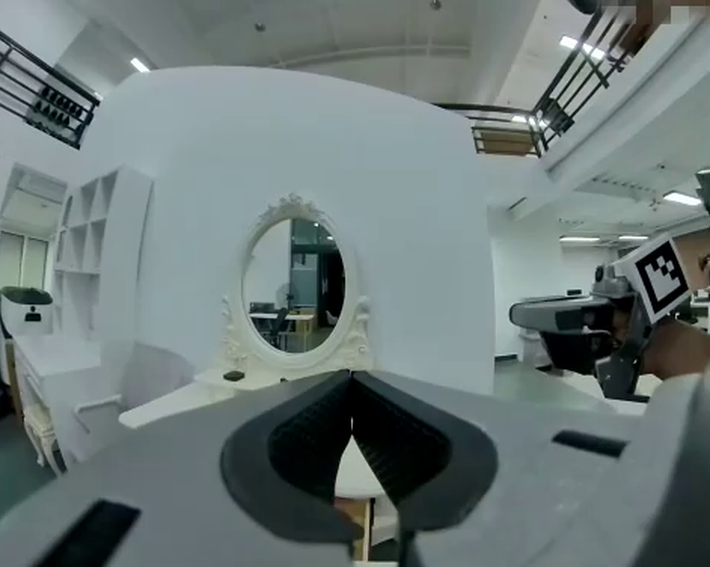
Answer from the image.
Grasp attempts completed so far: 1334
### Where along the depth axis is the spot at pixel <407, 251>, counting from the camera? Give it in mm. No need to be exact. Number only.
883

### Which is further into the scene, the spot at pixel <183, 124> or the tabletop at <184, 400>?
spot at pixel <183, 124>

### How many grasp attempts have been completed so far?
1334 grasp attempts

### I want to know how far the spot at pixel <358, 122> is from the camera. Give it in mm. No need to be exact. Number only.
933

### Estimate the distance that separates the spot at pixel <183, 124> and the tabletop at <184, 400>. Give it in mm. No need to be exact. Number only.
1653

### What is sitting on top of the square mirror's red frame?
The mirror is oval with a white frame, not square and red, and it has carved decoration on top.

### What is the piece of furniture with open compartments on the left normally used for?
Storing or displaying things

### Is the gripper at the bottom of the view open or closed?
Closed, with its tips touching

